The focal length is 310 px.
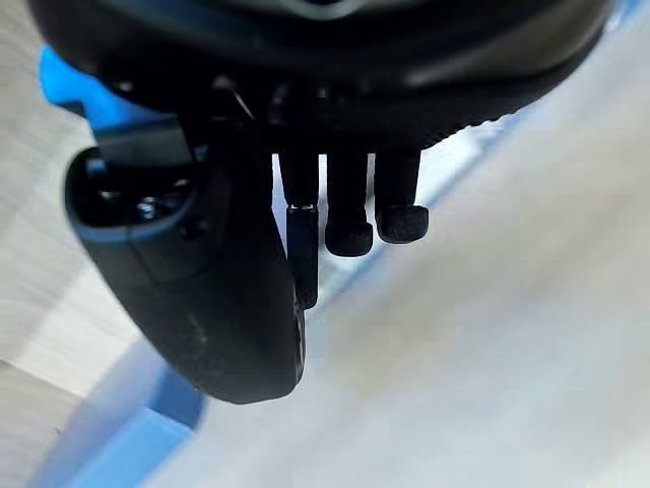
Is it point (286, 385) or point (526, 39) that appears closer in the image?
point (526, 39)

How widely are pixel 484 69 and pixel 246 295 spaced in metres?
0.053

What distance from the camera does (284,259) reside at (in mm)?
65

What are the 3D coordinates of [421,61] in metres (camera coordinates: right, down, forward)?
(0.013, -0.026, 0.044)

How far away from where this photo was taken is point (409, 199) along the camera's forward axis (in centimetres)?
11.8

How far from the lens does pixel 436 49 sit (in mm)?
42

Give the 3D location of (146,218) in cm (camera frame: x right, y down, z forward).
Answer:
(-2.5, -0.4, 4.1)

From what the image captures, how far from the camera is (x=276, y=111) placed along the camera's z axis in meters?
0.049

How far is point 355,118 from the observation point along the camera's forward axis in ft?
0.175

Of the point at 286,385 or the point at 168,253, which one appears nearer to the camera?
the point at 168,253

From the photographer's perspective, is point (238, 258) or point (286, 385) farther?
point (286, 385)

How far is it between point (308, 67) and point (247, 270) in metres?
0.033

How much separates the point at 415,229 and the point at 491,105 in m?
0.065

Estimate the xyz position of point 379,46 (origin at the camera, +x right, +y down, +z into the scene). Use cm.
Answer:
(0.7, -2.7, 4.1)

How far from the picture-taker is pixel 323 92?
0.047m

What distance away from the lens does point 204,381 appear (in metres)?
0.060

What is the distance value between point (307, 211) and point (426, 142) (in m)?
0.058

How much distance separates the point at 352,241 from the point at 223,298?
79mm

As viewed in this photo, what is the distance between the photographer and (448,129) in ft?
0.206

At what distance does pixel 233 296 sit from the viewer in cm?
5.2
